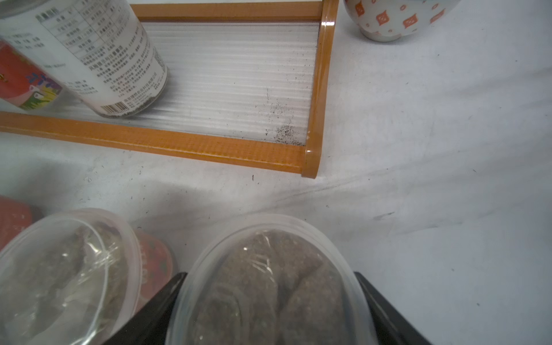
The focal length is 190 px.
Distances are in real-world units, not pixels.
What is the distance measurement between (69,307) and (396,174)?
0.218 m

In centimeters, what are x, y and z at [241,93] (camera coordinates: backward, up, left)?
(-20.4, 7.8, 2.8)

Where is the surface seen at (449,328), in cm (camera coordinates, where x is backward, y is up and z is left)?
(-12.0, -9.0, -11.3)

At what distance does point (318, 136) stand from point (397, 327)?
0.353 ft

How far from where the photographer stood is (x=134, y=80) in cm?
17.0

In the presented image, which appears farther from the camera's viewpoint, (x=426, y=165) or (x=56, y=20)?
(x=426, y=165)

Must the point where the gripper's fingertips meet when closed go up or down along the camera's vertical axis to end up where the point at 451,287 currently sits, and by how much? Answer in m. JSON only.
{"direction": "down", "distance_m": 0.020}

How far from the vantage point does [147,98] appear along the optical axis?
0.186 meters

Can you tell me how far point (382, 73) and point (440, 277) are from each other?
17.4 cm

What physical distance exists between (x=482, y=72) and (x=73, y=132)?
39.9cm

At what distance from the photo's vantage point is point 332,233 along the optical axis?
147 millimetres

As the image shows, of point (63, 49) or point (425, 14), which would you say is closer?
point (63, 49)

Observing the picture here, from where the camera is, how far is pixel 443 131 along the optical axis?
0.168 m

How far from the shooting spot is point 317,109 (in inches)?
5.65

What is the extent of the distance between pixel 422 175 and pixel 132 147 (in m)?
0.250

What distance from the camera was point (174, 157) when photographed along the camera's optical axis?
0.184 meters

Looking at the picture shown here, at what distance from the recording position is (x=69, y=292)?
9.3 centimetres

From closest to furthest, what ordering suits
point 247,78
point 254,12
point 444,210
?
point 444,210 < point 247,78 < point 254,12

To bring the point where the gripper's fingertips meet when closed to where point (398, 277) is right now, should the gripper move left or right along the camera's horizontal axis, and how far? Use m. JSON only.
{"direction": "right", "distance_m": 0.089}

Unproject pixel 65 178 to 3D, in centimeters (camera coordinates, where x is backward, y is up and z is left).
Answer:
(-18.8, -0.5, 19.9)

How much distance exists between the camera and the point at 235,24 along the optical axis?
9.69 inches

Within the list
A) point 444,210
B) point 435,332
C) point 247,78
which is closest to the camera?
point 435,332

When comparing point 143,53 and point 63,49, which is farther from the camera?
point 143,53

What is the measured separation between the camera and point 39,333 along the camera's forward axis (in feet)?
0.290

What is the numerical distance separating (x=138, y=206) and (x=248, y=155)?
107 mm

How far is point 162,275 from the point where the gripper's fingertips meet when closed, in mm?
80

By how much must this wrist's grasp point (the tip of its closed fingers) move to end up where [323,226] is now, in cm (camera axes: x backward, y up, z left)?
(-5.4, 1.2, -4.2)
